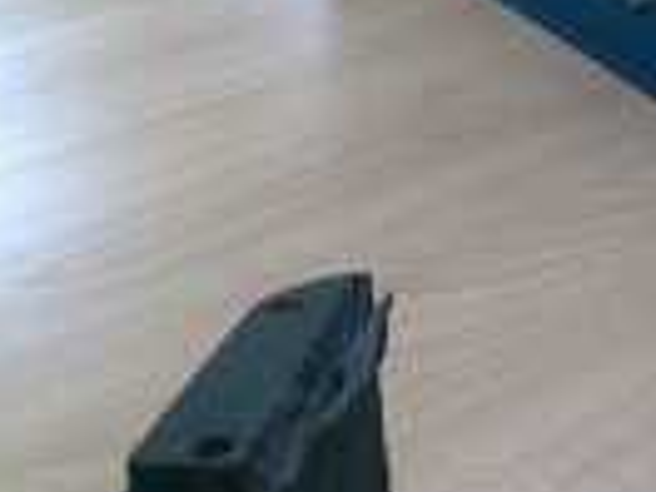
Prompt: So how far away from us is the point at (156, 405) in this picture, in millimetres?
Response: 256 millimetres.

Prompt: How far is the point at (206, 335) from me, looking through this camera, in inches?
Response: 10.8 inches.

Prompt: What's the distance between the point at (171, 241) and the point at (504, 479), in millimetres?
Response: 115 millimetres.

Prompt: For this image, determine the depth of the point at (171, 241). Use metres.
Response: 0.303 metres.

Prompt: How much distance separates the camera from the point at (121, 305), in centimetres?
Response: 28.2 centimetres.

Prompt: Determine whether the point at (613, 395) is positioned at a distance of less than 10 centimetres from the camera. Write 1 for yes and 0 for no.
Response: 0

